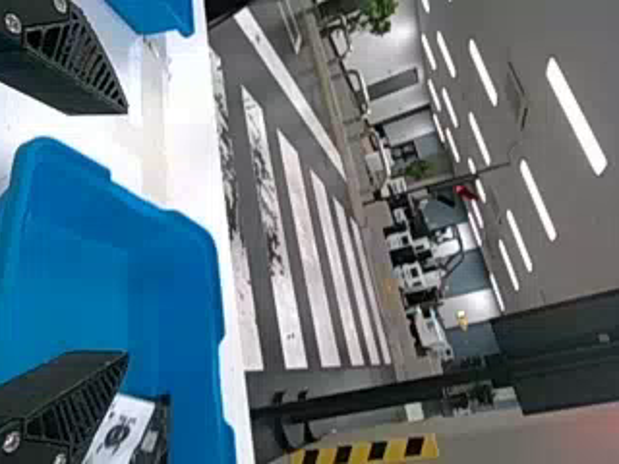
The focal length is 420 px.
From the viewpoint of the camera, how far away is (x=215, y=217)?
0.66m

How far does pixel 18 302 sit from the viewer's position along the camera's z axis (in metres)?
0.30

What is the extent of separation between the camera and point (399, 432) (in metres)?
2.36

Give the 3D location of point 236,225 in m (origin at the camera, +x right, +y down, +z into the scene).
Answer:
(-0.451, -0.042, 2.572)

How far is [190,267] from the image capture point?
454 millimetres

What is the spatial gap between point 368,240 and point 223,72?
4804mm

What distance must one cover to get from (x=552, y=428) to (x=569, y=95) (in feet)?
11.24

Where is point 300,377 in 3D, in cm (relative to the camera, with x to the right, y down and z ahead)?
(-6.3, 99.2, 285.4)

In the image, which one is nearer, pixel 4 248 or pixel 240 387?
pixel 4 248

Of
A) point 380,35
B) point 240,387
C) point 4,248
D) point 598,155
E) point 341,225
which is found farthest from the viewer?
point 380,35

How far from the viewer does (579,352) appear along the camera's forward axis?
4.591 feet

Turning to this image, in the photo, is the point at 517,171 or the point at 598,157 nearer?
the point at 598,157

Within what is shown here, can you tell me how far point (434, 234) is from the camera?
9.70m

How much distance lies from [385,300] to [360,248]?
4.017ft

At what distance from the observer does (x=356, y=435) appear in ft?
8.11

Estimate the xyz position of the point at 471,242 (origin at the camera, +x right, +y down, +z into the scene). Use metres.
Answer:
(3.587, 0.236, 9.627)

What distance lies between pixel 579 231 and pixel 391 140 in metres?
4.38

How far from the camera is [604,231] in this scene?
4448 mm

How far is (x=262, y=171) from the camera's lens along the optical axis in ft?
10.81

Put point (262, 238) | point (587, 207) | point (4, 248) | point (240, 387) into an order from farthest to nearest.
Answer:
point (587, 207) > point (262, 238) > point (240, 387) > point (4, 248)

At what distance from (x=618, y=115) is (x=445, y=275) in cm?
662.5

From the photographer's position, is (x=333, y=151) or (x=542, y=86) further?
(x=333, y=151)

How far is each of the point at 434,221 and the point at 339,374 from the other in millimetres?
6549
